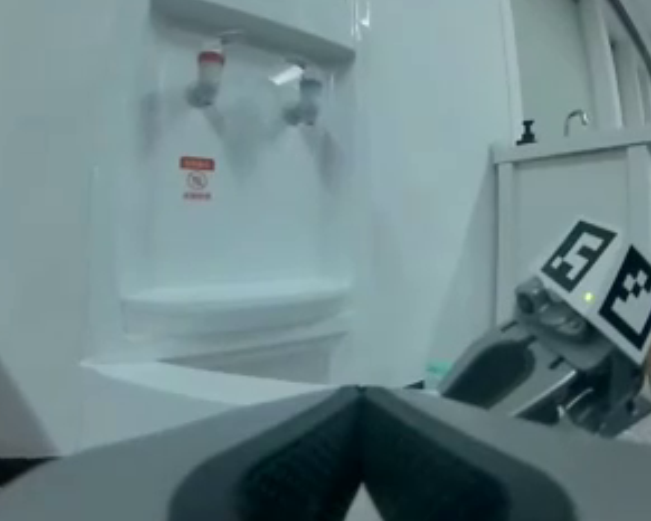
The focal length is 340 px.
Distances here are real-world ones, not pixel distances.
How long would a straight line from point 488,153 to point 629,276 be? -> About 966 mm apart.
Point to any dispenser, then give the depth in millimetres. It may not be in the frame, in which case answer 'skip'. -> 238,213, 352 mm
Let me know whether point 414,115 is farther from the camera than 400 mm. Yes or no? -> Yes
